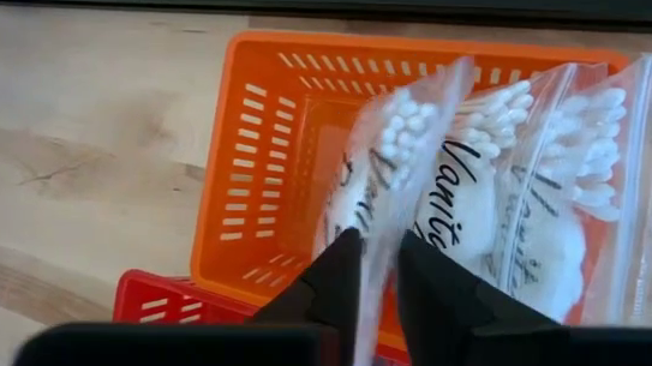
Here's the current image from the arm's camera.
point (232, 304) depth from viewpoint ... 16.6 cm
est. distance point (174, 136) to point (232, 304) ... 12.6 cm
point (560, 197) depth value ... 10.8 cm
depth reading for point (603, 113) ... 10.1 cm
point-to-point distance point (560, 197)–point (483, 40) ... 10.7 cm
